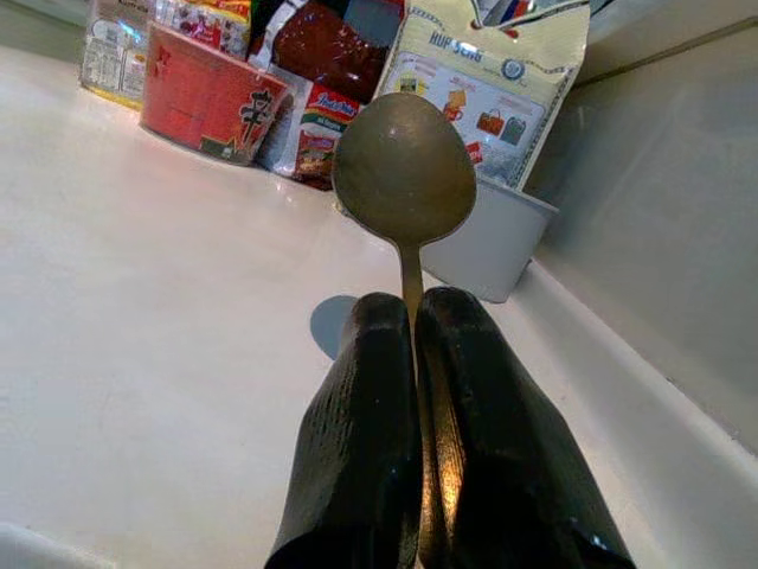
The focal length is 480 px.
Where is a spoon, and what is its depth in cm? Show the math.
Pixel: (404, 178)
Edges: (369, 229), (473, 173)
Size in pixels = √((473 - 369)² + (229 - 173)²) = 118 px
Physical size ≈ 3.4 cm
Depth = focal length · physical size / size in pixels = 480 · 3.4 / 118 = 13.8 cm
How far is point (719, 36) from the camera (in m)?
0.258
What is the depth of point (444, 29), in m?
0.393
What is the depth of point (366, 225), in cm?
13.3
